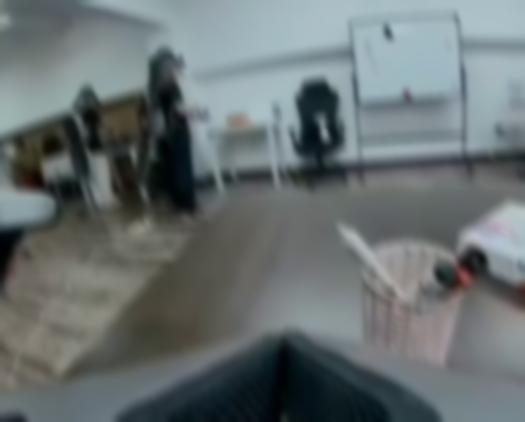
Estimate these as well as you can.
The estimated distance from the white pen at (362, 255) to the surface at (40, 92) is 18 ft.
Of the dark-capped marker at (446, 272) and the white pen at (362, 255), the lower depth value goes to the dark-capped marker.
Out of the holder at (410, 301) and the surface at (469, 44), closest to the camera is the holder at (410, 301).
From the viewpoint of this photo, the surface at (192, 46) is 11 ft away.
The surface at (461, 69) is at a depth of 8 ft.
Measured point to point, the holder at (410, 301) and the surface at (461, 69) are 11 ft apart.
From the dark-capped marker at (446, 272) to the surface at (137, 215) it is 11 ft.
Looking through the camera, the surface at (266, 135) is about 11 ft away.
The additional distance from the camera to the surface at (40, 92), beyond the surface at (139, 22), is 3 ft.
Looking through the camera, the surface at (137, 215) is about 10 ft away.
